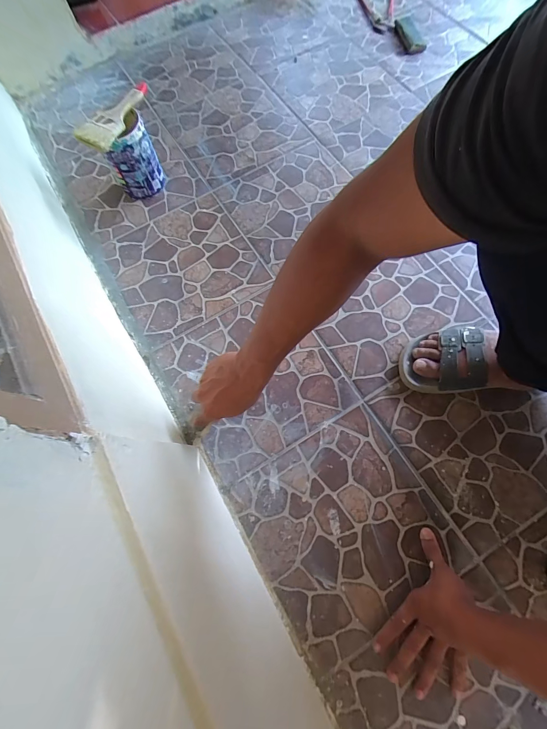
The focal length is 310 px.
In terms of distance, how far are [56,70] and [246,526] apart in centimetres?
125.2

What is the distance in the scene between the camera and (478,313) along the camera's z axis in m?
0.600

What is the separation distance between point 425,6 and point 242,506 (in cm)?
141.2

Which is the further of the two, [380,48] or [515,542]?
[380,48]

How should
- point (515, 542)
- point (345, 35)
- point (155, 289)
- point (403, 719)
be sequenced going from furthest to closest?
point (345, 35) > point (155, 289) > point (515, 542) > point (403, 719)

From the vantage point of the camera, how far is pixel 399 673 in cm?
43.3

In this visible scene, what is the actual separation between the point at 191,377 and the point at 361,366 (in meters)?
0.322

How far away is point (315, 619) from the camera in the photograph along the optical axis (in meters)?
0.463

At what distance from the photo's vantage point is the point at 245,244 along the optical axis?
674mm

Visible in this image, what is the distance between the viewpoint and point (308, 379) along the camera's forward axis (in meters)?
0.578

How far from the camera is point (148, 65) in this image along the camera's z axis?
0.864m

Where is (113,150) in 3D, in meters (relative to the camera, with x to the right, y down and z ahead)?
(-0.314, -0.421, 0.606)

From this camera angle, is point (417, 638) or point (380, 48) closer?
point (417, 638)

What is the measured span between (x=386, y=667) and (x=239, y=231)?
804 mm

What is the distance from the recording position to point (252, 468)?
53.3 cm

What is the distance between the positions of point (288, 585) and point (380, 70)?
1202 mm

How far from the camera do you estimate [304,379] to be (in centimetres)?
57.9

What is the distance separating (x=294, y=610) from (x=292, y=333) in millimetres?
421

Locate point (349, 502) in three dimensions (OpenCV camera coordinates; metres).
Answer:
(0.126, 0.229, 0.511)

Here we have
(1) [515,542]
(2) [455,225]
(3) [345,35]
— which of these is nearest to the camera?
(2) [455,225]

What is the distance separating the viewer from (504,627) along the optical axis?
31.2cm

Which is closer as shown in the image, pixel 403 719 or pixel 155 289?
pixel 403 719

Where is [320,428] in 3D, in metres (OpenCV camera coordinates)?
(0.083, 0.115, 0.549)
